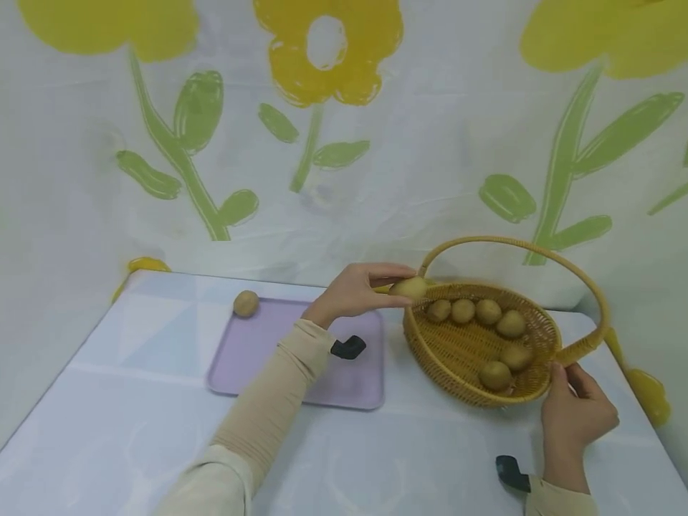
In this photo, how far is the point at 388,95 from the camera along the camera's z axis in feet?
1.522

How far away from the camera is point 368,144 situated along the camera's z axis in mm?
513

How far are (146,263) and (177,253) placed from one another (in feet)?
0.293

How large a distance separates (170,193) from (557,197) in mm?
657

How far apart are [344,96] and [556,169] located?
1.119 ft

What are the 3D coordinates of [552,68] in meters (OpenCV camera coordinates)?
(0.261, -0.264, 0.440)

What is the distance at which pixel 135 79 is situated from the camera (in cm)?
45.2

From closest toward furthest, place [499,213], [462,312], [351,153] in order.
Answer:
[351,153] → [499,213] → [462,312]

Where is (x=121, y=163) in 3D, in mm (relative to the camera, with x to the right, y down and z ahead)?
(-377, -177, 544)

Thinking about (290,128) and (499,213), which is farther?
(499,213)

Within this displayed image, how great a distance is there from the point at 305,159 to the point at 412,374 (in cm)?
45.5

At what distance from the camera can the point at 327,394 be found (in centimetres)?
55.9

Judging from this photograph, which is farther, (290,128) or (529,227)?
(529,227)

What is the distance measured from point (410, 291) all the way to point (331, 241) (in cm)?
22.3

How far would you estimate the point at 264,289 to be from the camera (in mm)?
717

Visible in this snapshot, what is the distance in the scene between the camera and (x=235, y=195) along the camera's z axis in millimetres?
596

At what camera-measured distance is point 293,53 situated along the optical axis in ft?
1.438

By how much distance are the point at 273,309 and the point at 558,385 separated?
0.486 meters

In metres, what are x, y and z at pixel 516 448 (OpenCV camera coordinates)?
(0.261, 0.323, 0.531)

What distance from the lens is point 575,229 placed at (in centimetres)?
60.6

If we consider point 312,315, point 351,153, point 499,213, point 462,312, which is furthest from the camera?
point 462,312

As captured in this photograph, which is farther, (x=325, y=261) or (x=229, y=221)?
(x=325, y=261)

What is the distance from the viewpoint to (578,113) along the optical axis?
0.476 metres
